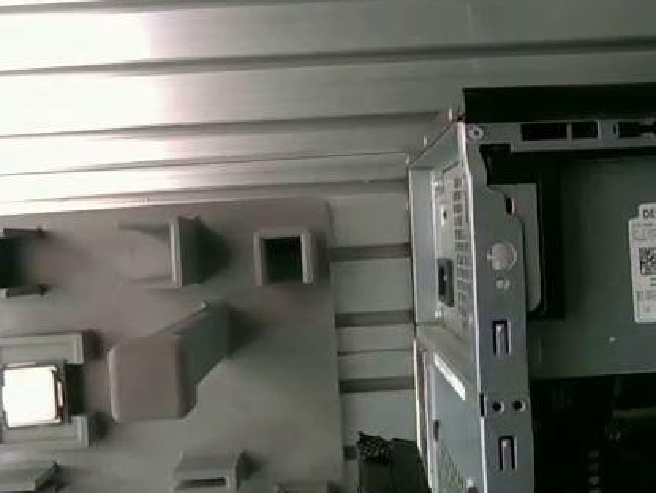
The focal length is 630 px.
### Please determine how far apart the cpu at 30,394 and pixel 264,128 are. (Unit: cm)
20.3 cm

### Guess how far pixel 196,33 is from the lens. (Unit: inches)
14.9 in

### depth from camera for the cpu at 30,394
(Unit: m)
0.364 m

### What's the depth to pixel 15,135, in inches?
15.0 in

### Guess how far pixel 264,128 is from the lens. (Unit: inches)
14.9 in

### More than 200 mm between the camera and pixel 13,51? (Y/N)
Y

